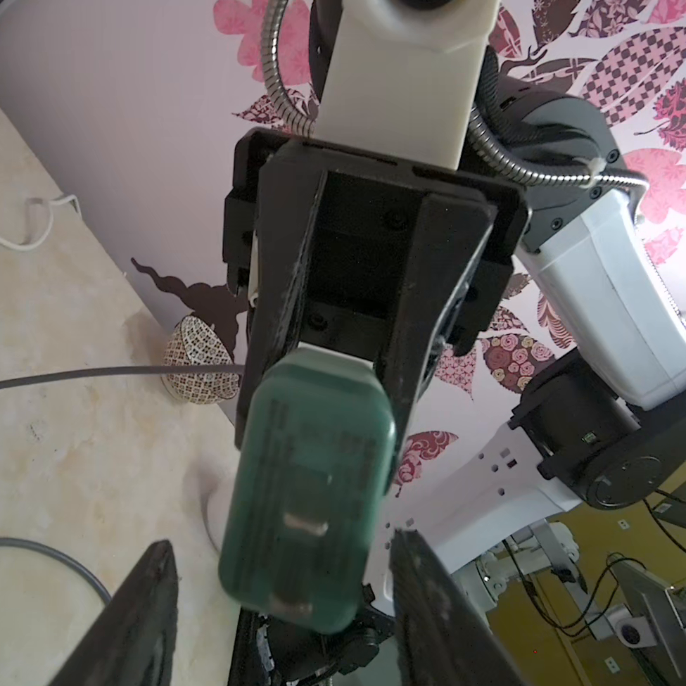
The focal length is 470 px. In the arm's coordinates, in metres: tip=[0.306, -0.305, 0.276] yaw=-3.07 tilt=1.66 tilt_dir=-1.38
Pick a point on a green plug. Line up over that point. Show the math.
Green plug: at (302, 472)
Going straight down, the gripper lands: left of the image
Error right in the image: about -0.016 m, after correcting for the viewing angle (in raw pixels, the point is right of the landing spot)
Error up in the image: about -0.003 m
Image right, in the arm's axes = (cos(yaw), sin(yaw)) = (cos(-3.07), sin(-3.07)) = (-0.997, -0.072)
Image up, in the arm's axes = (-sin(yaw), cos(yaw)) = (0.072, -0.997)
Move = error right * image right + error up * image up = -0.016 * (-0.997, -0.072) + (-0.003) * (0.072, -0.997) = (0.016, 0.004) m
Target = tip + move = (0.306, -0.305) + (0.016, 0.004) = (0.322, -0.301) m
Distance to move = sqrt(0.016^2 + 0.004^2) = 0.016 m
Lined up before moving (within 0.02 m)? 0.016 < 0.02, so yes
